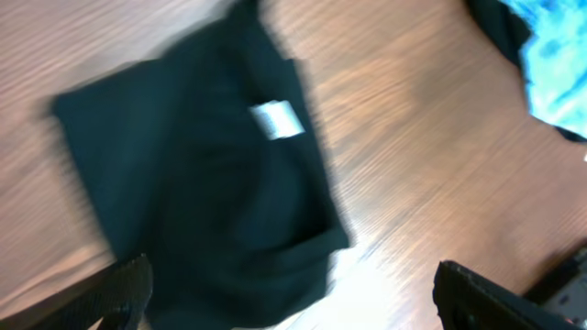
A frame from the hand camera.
Suppose the planner flips the frame vertically. Which side, left or right, holds the dark cloth at (502,26)?
Right.
Splitting the image down the middle and listing items per half, on which half's list, left or right, does the light-blue garment at (553,51) not appear?
Left.
